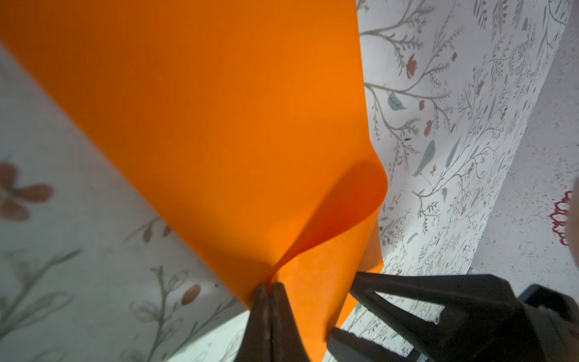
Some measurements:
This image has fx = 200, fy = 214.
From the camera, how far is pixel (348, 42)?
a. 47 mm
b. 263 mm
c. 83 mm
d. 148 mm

c.

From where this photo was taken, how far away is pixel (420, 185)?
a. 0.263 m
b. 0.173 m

b.

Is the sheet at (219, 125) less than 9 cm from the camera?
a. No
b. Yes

b.

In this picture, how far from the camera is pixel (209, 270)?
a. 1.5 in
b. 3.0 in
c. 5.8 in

b.

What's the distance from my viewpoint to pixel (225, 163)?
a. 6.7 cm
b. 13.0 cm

a.

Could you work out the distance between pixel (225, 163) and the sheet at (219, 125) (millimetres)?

12 mm

